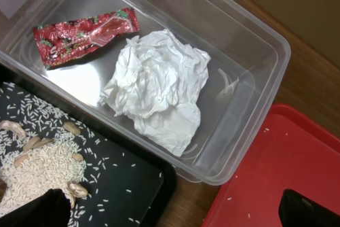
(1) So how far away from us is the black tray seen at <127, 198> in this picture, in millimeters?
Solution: 284 millimeters
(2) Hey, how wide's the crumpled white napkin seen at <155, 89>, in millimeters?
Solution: 121 millimeters
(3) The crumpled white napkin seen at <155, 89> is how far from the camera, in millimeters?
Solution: 283 millimeters
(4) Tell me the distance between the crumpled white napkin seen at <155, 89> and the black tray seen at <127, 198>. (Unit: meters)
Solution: 0.144 meters
